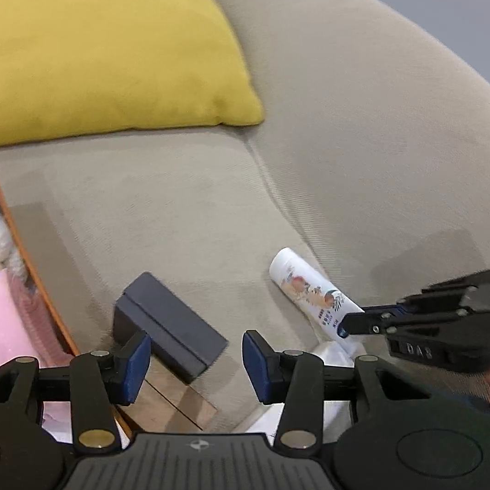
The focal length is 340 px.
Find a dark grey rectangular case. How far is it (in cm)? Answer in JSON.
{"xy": [169, 323], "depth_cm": 21.4}
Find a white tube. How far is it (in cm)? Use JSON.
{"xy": [312, 291], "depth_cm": 31.0}
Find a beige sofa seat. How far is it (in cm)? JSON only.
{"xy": [188, 208], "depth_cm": 37.4}
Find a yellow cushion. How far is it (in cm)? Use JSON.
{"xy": [96, 47], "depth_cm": 34.7}
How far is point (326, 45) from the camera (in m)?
0.38
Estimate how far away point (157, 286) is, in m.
0.23
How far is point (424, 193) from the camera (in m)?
0.29
